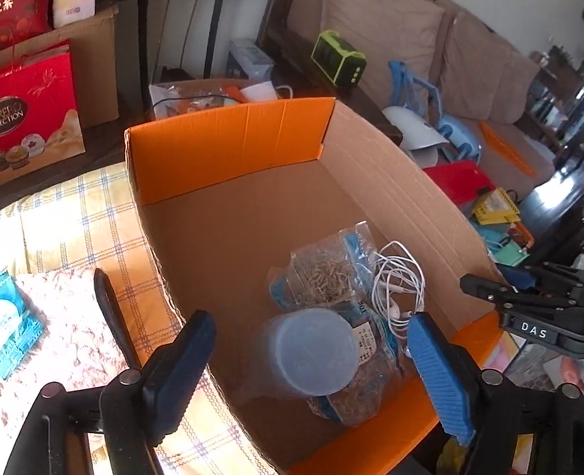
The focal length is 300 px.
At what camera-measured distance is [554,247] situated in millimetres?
1602

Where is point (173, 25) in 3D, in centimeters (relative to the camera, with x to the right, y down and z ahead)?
(-38.2, -65.7, 72.6)

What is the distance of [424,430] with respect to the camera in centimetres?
13.2

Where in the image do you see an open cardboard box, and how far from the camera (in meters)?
[234, 150], 0.300 meters

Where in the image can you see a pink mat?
(52, 351)

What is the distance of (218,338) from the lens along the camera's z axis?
227mm

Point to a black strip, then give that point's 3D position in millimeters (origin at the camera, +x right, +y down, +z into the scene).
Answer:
[109,302], at (-135, 47, 190)

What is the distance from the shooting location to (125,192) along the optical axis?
0.288 metres

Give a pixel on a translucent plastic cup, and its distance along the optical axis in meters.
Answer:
(305, 354), 0.165 meters

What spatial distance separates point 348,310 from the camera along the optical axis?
225 millimetres

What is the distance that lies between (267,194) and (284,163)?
56 millimetres

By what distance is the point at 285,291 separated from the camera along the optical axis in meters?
0.236

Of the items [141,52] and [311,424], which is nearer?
[311,424]

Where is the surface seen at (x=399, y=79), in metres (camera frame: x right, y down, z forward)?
(0.339, -0.508, 0.838)

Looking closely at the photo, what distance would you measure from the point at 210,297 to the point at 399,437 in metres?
0.179

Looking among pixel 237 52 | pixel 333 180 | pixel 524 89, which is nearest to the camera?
pixel 333 180

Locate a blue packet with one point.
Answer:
[3,322]

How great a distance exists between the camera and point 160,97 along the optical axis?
22.71 inches

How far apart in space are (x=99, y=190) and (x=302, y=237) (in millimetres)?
227

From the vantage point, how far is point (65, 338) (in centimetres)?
17.1

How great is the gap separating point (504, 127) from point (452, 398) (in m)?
1.941
